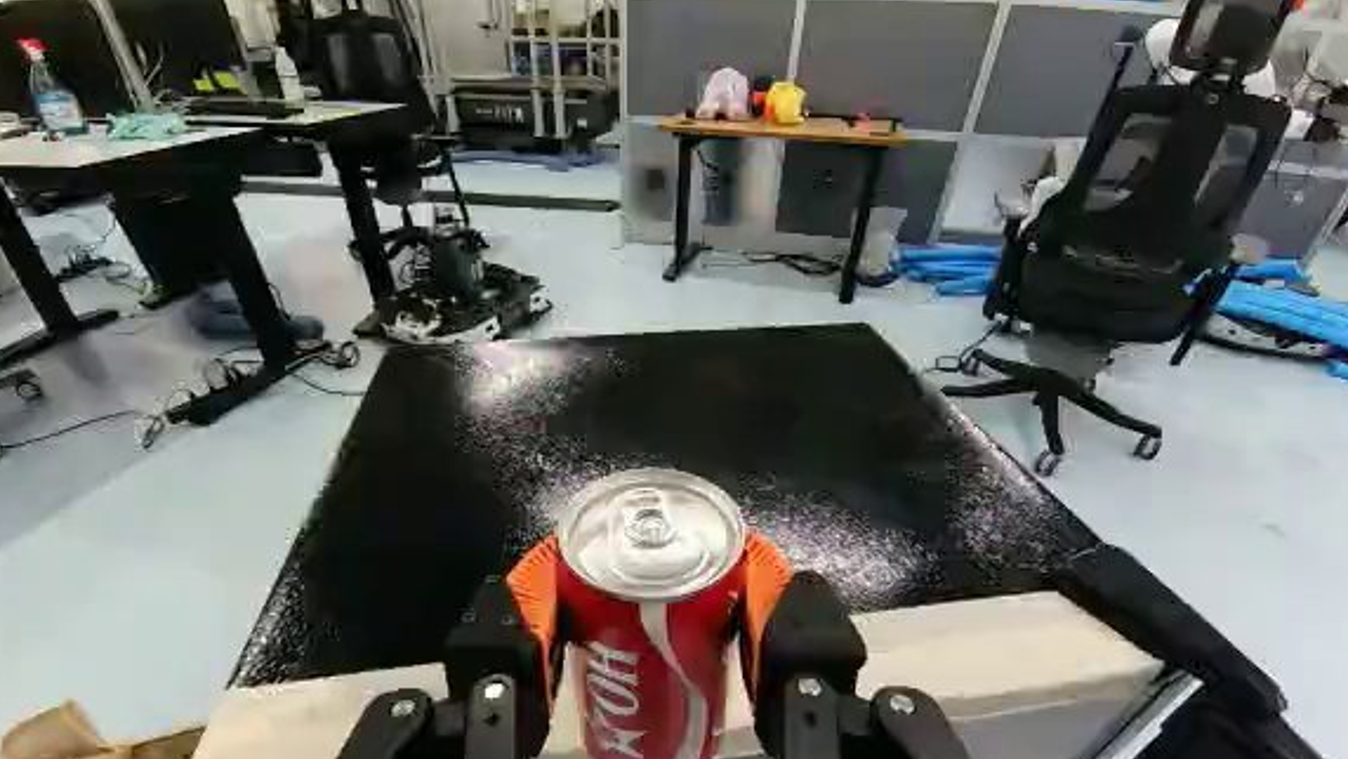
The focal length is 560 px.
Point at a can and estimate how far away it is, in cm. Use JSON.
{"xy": [653, 538], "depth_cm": 16.3}
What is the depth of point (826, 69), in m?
2.590
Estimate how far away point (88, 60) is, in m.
1.478
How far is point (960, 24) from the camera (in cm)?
244.5
